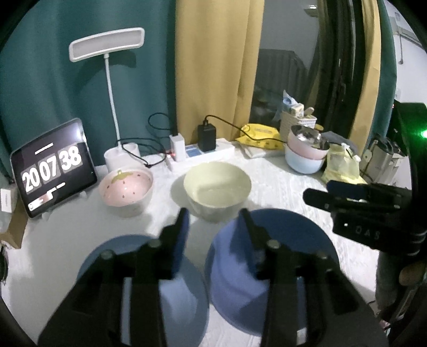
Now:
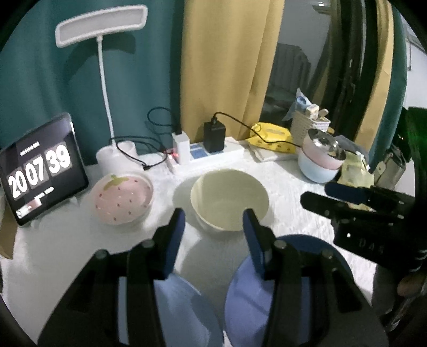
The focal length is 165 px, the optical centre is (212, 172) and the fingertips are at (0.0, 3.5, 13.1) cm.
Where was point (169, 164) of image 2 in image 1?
[168, 162]
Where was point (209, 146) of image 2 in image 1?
[202, 146]
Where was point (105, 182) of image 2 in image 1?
[112, 176]
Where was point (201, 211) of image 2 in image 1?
[195, 196]
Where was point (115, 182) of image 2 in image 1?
[120, 177]
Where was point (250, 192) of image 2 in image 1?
[239, 181]
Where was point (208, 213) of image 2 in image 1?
[201, 197]
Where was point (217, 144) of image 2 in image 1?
[209, 143]
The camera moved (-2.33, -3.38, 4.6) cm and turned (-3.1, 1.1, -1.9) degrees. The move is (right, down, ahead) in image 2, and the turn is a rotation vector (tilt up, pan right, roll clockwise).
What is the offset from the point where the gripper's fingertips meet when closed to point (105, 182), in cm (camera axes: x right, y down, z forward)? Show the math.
Match in image 1: (112, 176)
Lens distortion: too large to triangulate
Estimated depth ≈ 25.8 cm
Right of the camera ≈ -19.7 cm
Down from the camera ≈ 1.9 cm
From the fingertips = (right, down, depth) − fingertips = (-19.7, 1.9, 25.8) − (0.0, 3.5, 13.1) = (-19.7, -1.6, 12.7) cm
Is that point where the fingertips would close? no
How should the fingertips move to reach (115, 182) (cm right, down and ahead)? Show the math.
Match in image 1: (120, 177)
Lens distortion: too large to triangulate
Estimated depth ≈ 27.3 cm
Right of the camera ≈ -18.4 cm
Down from the camera ≈ 2.0 cm
From the fingertips = (right, down, depth) − fingertips = (-18.4, 2.0, 27.3) − (0.0, 3.5, 13.1) = (-18.4, -1.5, 14.2) cm
Is that point where the fingertips would close? no
